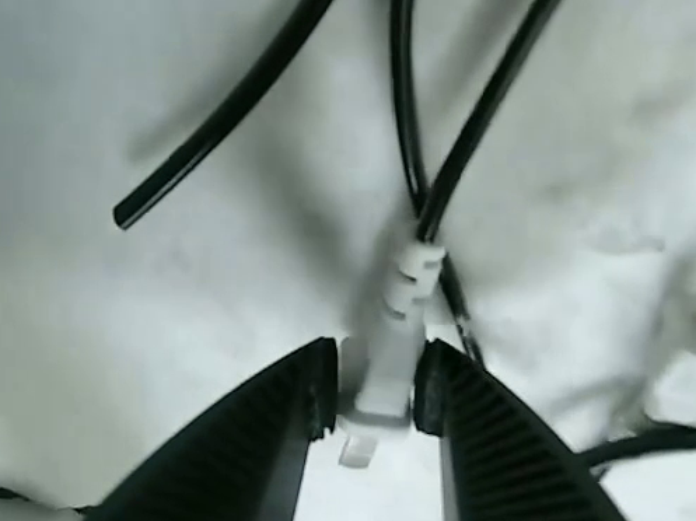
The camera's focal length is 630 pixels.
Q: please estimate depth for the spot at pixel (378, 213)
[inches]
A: 4.5 inches.
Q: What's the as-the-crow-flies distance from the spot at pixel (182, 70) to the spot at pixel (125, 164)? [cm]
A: 2.3 centimetres.
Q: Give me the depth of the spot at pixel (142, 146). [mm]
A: 117 millimetres.
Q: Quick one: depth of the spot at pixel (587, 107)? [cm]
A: 9.7 centimetres.
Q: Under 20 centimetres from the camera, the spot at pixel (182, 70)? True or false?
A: True.
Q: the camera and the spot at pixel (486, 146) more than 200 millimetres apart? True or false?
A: False.
